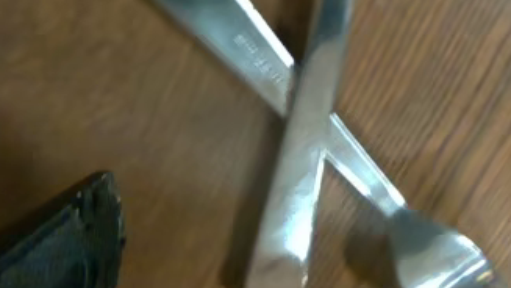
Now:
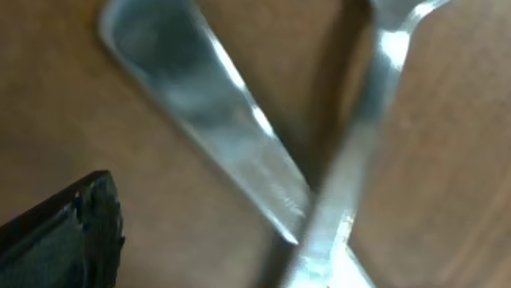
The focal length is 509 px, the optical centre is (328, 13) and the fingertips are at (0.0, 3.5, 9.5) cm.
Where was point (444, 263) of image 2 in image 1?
[431, 134]
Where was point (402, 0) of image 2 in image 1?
out of view
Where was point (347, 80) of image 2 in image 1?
out of view
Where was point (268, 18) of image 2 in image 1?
out of view
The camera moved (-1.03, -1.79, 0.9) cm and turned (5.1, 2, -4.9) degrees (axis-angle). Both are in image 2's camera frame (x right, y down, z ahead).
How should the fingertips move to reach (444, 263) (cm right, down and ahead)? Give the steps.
Same point in image 1: (431, 134)
Lens distortion: small
Corrected for the turn = (431, 134) rotated by (-5.1, -2, 4.9) degrees = (402, 190)
Disparity in y = 190 - 263 = -73 px
Pixels from centre = 190 - 13 = 177 px
Depth = (focal length * move down - pixels from centre * move ahead) / disparity = (509 * (-1.79) - 177 * 0.9) / (-73) = (-911.11 - 159.3) / (-73) = -1070.41 / (-73) = 14.7 cm
Right of the camera = (x - centre x) * depth / focal length = (444 - 328) * 14.7 / 509 = 3.4 cm
Down from the camera = (y - centre y) * depth / focal length = (263 - 13) * 14.7 / 509 = 7.2 cm
Offset = (right, down, depth) - fingertips = (3.4, 7.2, 14.7) - (0.0, 3.5, 9.5) = (3.4, 3.7, 5.2) cm
Would closing now pinch that exact spot? no
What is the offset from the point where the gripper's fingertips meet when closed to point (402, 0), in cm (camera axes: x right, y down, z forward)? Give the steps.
Same point in image 1: out of view, so can't triangulate
Estimated depth: about 11.4 cm
Right of the camera = (x - centre x) * depth / focal length = (402 - 328) * 11.4 / 509 = 1.7 cm
Down from the camera = (y - centre y) * depth / focal length = (0 - 13) * 11.4 / 509 = -0.3 cm
Offset = (right, down, depth) - fingertips = (1.7, -0.3, 11.4) - (0.0, 3.5, 9.5) = (1.7, -3.8, 1.9) cm
Would closing now pinch that exact spot? no
